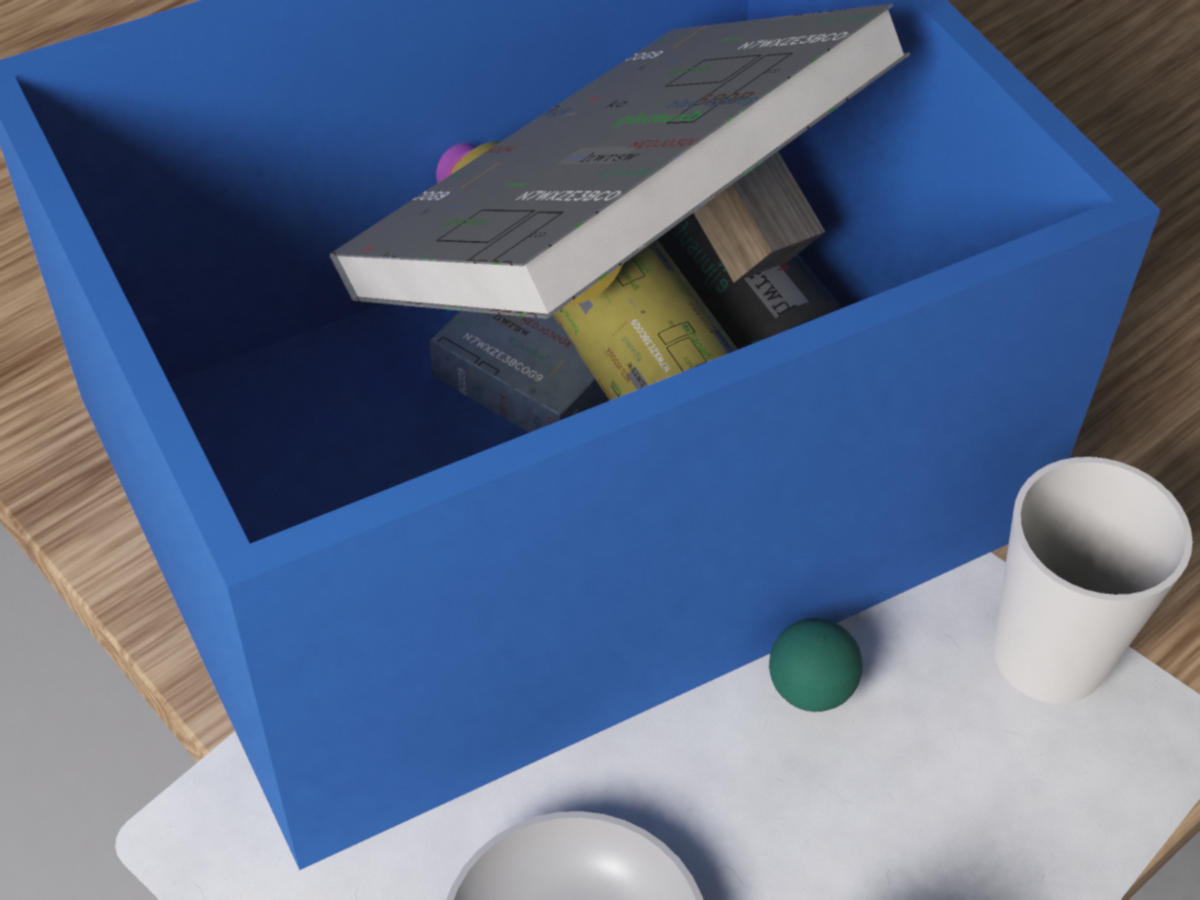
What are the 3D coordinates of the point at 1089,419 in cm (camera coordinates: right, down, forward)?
(25.8, -1.6, 94.7)

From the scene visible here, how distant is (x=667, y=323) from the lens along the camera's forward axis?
33.67 inches

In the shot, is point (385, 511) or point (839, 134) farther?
point (839, 134)

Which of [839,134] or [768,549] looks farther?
[839,134]

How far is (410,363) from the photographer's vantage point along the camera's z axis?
0.96 m

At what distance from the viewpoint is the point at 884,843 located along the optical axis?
794mm

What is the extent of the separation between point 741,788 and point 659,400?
0.751ft

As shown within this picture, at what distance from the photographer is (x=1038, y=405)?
2.631 feet

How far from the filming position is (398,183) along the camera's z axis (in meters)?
0.92

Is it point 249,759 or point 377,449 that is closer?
point 249,759

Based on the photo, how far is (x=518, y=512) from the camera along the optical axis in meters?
0.66

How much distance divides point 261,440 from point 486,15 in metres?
0.24

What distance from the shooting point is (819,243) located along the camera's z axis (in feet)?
3.21

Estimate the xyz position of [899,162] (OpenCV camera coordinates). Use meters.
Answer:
(0.145, -0.139, 0.873)

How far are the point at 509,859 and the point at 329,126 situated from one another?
1.179 feet

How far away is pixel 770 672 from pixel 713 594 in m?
0.06

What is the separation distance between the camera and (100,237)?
852 millimetres

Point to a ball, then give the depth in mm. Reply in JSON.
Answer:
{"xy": [815, 665], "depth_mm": 803}
